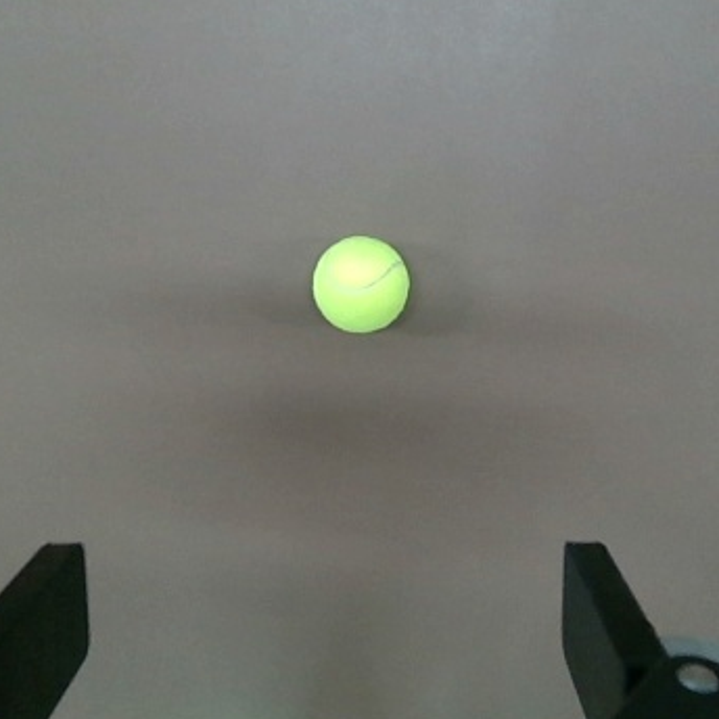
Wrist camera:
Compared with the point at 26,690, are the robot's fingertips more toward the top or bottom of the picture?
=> Top.
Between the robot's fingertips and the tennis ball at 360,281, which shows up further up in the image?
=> The tennis ball at 360,281.
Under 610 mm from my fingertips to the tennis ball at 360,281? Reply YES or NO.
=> YES.
